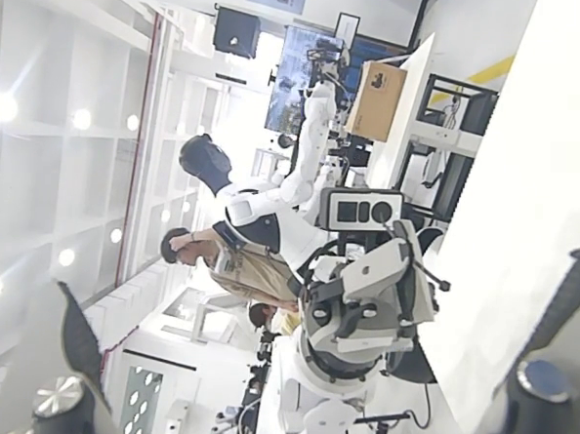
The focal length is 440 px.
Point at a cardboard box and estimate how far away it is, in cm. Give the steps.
Pixel: (381, 87)
Opposite edges: (367, 138), (385, 65)
Apparent size = √((385 − 367)² + (138 − 65)²) = 75 px
True size ≈ 29.8 cm
Distance = focal length × true size / apparent size = 440 × 29.8 / 75 = 174.8 cm
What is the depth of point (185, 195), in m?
5.91
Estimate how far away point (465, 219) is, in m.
0.61
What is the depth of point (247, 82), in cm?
493.2
